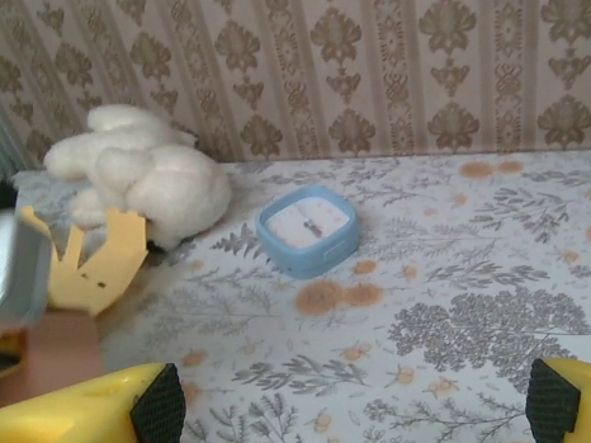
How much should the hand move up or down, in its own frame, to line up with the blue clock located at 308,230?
down by 0.171 m
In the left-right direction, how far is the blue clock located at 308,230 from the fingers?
left by 0.040 m
